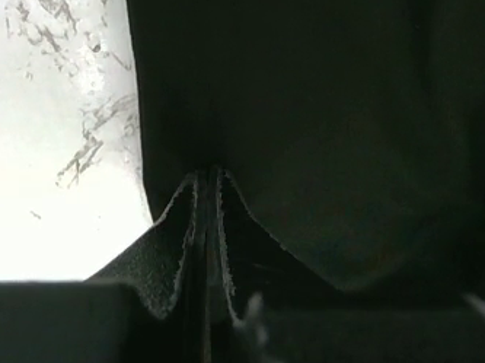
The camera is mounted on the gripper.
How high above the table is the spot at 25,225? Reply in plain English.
Measured up from the table, the spot at 25,225 is at 0.0 inches.

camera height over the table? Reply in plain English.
The camera is 4.7 inches above the table.

